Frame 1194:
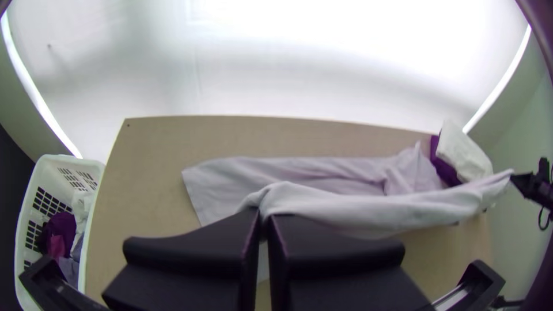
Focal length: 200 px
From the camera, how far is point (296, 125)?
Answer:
~45.3 centimetres
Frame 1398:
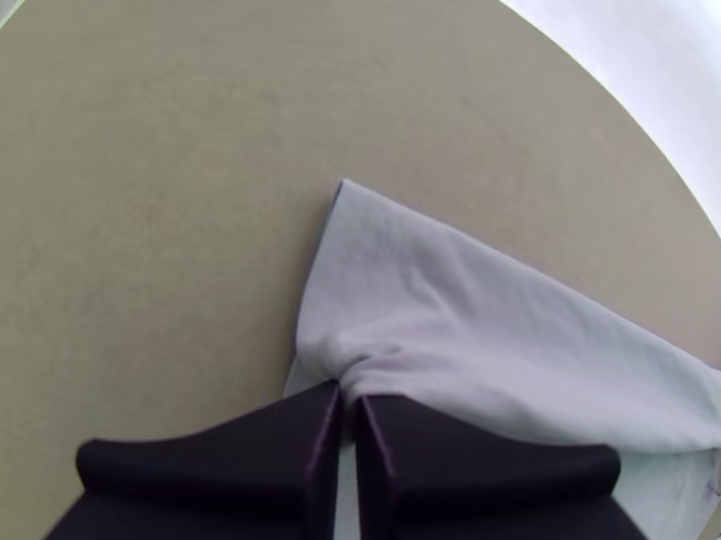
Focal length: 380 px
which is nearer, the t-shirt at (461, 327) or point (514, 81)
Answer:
the t-shirt at (461, 327)
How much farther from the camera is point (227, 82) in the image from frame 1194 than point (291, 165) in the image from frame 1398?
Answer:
26.8 centimetres
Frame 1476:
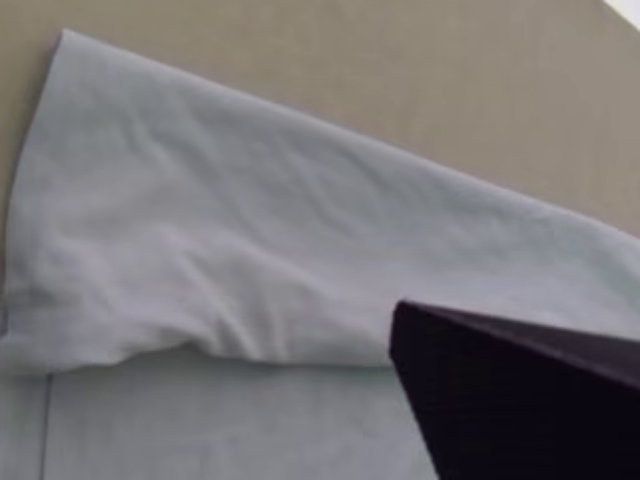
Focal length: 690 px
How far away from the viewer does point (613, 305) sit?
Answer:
~42.9 centimetres
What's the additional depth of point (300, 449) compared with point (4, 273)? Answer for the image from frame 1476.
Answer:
~5.8 centimetres
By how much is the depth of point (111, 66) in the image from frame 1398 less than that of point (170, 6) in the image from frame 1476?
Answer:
15.5 centimetres
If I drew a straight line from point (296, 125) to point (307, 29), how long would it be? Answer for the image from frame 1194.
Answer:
~22.1 centimetres
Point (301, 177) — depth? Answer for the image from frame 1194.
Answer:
~38.2 centimetres
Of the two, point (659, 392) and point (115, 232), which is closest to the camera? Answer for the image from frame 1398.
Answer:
point (115, 232)
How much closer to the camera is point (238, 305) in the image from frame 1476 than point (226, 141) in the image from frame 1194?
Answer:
12.9 centimetres
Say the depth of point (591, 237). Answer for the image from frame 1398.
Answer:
~22.8 centimetres
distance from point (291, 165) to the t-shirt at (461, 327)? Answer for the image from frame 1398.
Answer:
~10.7 centimetres
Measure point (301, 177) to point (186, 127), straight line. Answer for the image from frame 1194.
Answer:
~27.3 centimetres
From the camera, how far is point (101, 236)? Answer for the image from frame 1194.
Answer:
~27.0 centimetres
